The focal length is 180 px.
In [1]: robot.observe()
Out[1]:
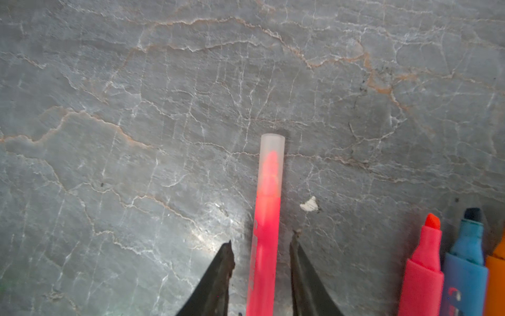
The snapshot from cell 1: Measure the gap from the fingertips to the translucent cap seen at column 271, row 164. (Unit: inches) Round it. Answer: Approx. 2 in
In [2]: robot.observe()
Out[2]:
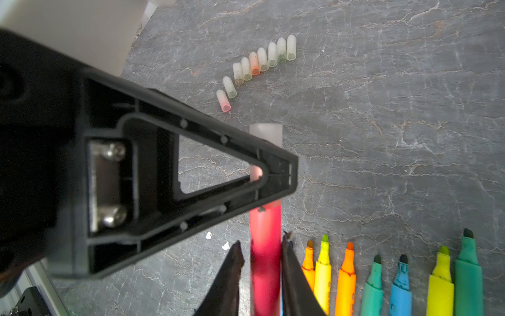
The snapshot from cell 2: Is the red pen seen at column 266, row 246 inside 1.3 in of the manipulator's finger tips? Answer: Yes
